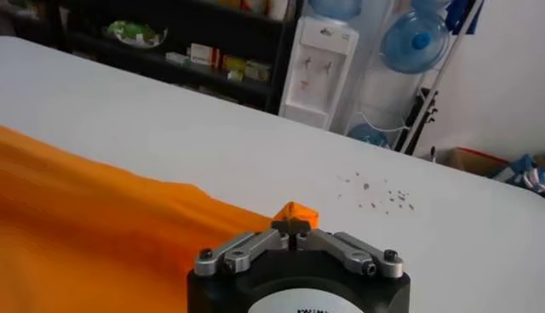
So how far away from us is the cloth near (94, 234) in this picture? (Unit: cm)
27cm
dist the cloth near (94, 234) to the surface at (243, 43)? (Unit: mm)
1708mm
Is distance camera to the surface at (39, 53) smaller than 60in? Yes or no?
Yes
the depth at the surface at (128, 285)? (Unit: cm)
25cm
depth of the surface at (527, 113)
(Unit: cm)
162cm
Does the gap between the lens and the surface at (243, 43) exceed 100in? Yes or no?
No
